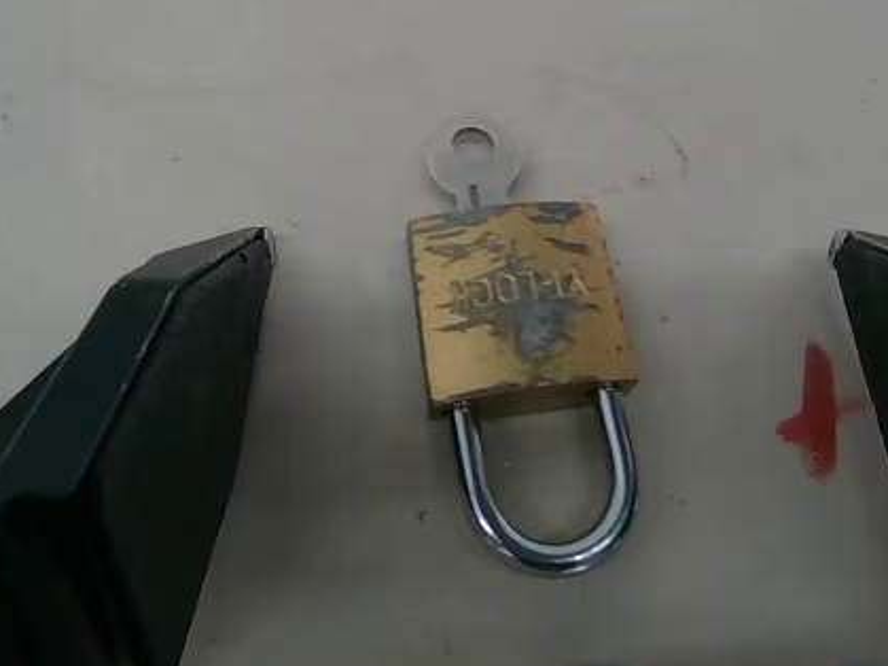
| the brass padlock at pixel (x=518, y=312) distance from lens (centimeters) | 9.4 |
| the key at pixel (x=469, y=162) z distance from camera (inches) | 4.5 |
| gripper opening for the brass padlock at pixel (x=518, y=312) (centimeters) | 2.3 |
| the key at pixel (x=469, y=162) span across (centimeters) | 2.3 |
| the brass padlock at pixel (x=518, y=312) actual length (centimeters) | 5.7 |
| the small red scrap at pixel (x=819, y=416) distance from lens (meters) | 0.101 |
